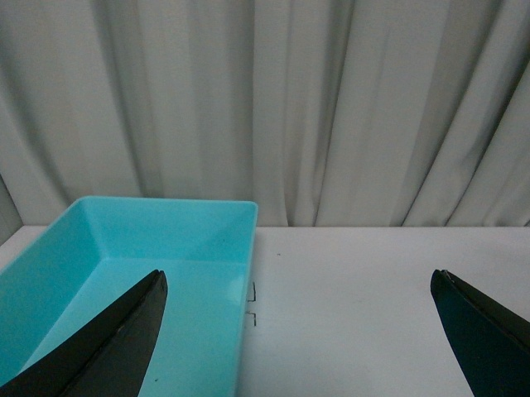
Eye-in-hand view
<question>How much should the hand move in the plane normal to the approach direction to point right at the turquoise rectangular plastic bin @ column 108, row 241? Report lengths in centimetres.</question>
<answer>left: 23.5, then down: 21.7</answer>
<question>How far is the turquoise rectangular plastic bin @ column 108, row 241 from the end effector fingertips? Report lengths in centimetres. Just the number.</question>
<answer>44.4</answer>
